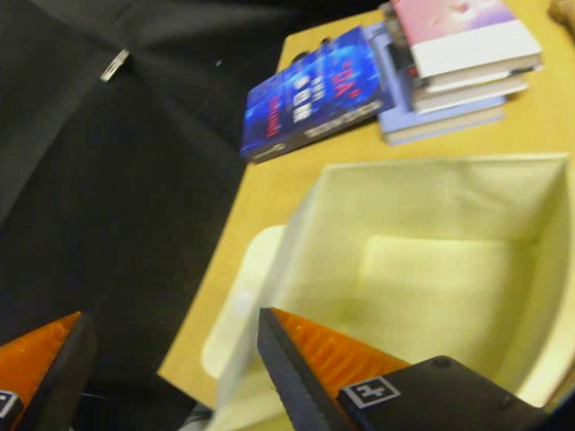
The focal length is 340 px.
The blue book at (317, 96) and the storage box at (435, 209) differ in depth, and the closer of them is the storage box.
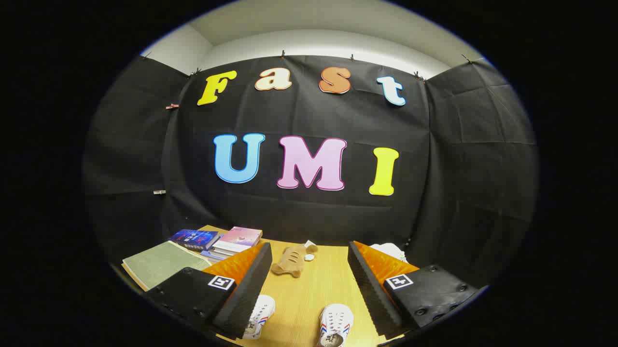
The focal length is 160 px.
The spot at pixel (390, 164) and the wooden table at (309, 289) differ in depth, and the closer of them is the wooden table at (309, 289).
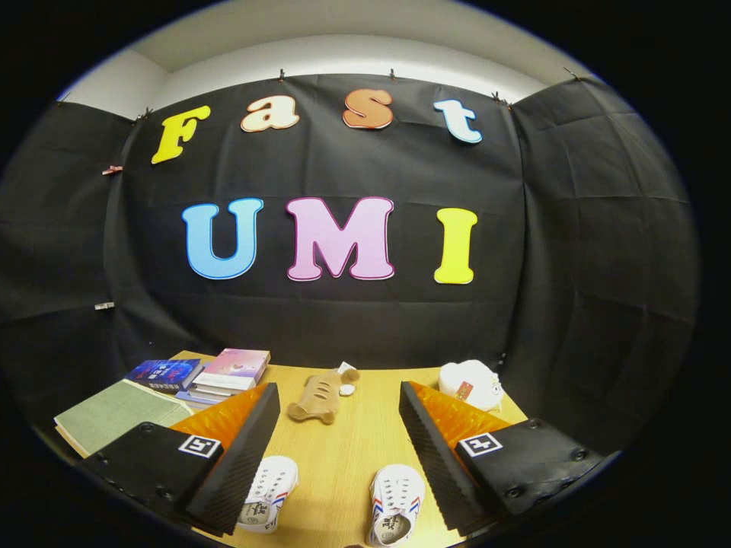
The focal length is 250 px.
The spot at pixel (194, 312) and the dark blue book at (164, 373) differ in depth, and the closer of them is the dark blue book at (164, 373).
